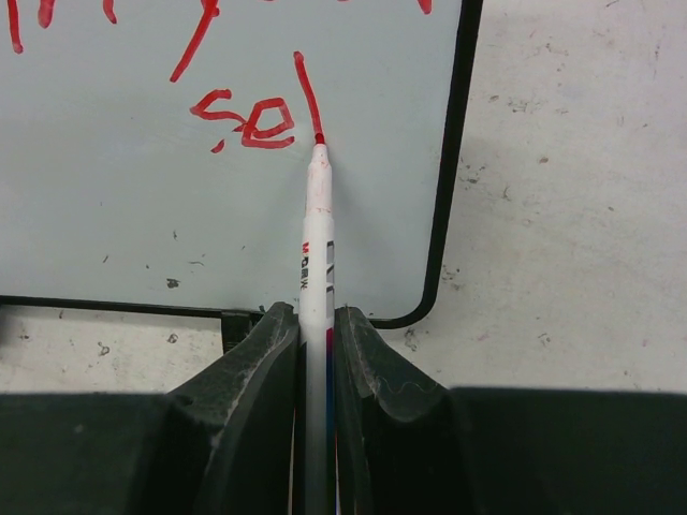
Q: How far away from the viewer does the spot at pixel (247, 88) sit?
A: about 0.152 m
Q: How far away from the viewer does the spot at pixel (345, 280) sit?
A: about 0.199 m
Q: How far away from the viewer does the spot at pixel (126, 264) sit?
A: about 0.203 m
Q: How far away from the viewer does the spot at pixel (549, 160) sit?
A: about 0.257 m
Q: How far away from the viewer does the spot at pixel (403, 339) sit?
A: about 0.235 m
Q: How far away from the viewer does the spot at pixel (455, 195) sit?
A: about 0.254 m
